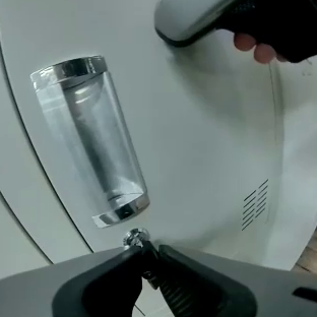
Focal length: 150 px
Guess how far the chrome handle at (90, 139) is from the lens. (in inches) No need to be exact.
That's 4 in.

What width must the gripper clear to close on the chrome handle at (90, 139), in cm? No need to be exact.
Something like 4 cm.

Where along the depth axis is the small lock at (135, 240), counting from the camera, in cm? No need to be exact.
Approximately 13 cm.

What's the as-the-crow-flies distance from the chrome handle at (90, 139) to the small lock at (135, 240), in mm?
Somewhere around 92 mm.

